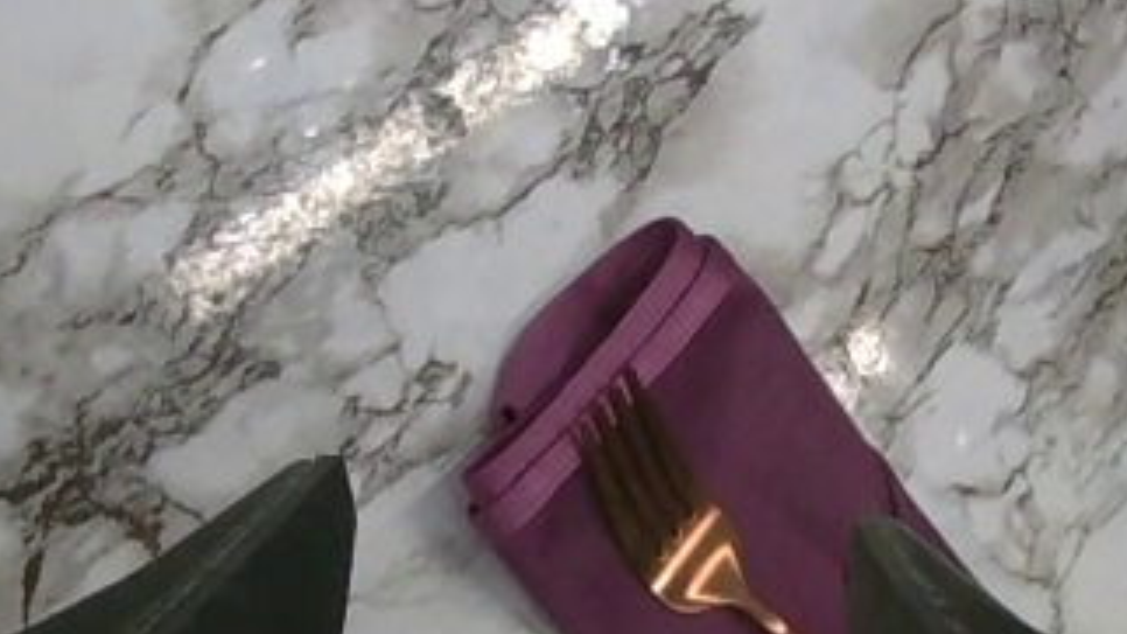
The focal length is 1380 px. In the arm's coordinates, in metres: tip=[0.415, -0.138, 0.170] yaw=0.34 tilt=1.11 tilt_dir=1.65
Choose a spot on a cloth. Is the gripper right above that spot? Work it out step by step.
Cloth: pixel (785, 485)
Spot straight below the gripper: (282, 580)
Offset right in the picture ≈ 0.115 m
Offset up in the picture ≈ 0.023 m
Picture right, in the arm's axes = (cos(yaw), sin(yaw)) = (cos(0.34), sin(0.34)) = (0.943, 0.333)
Picture up, in the arm's axes = (-sin(yaw), cos(yaw)) = (-0.333, 0.943)
Move = offset right × picture right + offset up × picture up = 0.115 × (0.943, 0.333) + 0.023 × (-0.333, 0.943) = (0.101, 0.060) m
New position = tip + move = (0.415, -0.138) + (0.101, 0.060) = (0.516, -0.078) m
Length of the move = √(0.101² + 0.060²) = 0.117 m
Lined up (within 0.02 m)? 0.117 ≥ 0.02, so no
